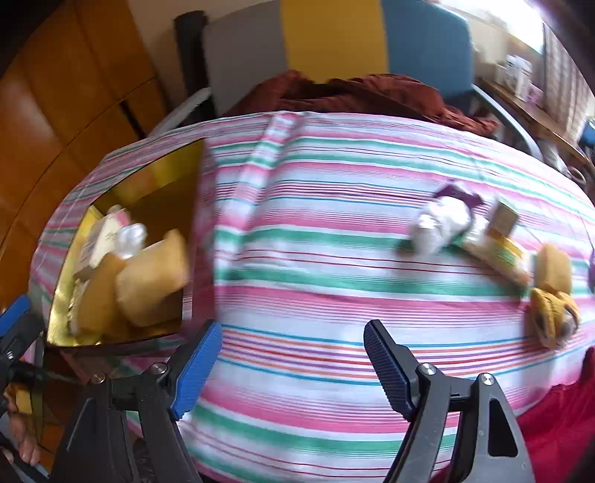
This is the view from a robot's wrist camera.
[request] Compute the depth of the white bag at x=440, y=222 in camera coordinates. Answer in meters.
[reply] 0.170 meters.
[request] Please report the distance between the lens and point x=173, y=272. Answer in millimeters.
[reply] 139 millimeters.
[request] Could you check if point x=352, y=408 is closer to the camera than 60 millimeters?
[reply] No.
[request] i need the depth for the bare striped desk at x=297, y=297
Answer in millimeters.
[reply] 193 millimeters.
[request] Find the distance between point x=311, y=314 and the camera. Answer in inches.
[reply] 7.2 inches.
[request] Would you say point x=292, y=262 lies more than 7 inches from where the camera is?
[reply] Yes.
